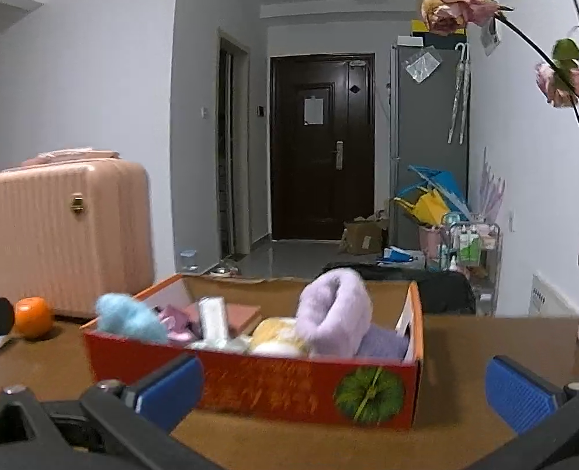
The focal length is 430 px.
Can you tell if the point at (x=323, y=391) is more than 0.69 m away from the camera?
[A] No
[B] Yes
[A] No
Estimate, in the real 3D scene, the distance from the point at (x=216, y=152) to the point at (x=562, y=152).
[A] 6.062 m
[B] 2.920 m
[B] 2.920 m
Estimate the distance between the camera and the point at (x=509, y=25).
[A] 0.704 m
[B] 0.358 m
[C] 1.386 m
[D] 2.726 m
[B] 0.358 m
camera to the point at (x=562, y=152) distance pls
[A] 1.909 m
[B] 1.123 m
[B] 1.123 m
